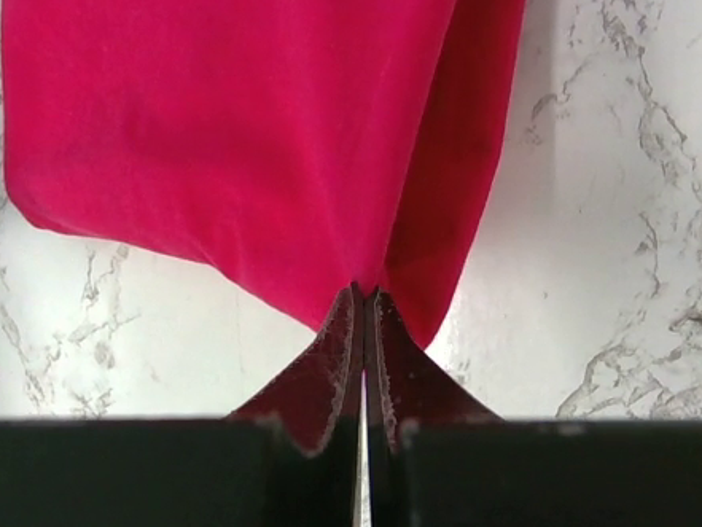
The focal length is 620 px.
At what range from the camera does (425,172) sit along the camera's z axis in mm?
161

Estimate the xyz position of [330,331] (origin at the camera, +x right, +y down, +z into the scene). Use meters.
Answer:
(-0.004, 0.012, 0.115)

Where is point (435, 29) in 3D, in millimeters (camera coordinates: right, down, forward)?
(20, -57, 146)

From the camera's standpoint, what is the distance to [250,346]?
0.830 feet

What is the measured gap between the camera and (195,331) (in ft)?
0.870

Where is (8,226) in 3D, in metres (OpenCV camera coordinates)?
(-0.165, -0.018, 0.304)

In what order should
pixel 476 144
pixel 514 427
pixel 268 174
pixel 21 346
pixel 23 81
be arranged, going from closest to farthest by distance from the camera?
pixel 514 427 → pixel 476 144 → pixel 268 174 → pixel 23 81 → pixel 21 346

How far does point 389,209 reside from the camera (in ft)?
0.516

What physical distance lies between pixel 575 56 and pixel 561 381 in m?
0.100

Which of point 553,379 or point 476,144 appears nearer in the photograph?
point 476,144

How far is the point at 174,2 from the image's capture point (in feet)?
0.651

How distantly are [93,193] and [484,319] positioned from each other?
14.7 cm

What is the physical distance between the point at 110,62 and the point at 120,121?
2.1 cm

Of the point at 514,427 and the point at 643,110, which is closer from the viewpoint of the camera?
the point at 514,427

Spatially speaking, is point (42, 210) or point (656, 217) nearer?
point (656, 217)

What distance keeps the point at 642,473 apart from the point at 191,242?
0.648 ft

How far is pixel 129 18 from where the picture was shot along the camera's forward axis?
20.9 centimetres

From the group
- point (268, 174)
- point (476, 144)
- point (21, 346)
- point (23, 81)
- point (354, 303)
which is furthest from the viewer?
point (21, 346)

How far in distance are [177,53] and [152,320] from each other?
123 millimetres

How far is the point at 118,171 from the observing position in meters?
0.220

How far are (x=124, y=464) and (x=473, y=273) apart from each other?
17.5cm

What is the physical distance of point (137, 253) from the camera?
26.8cm

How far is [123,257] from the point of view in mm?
273
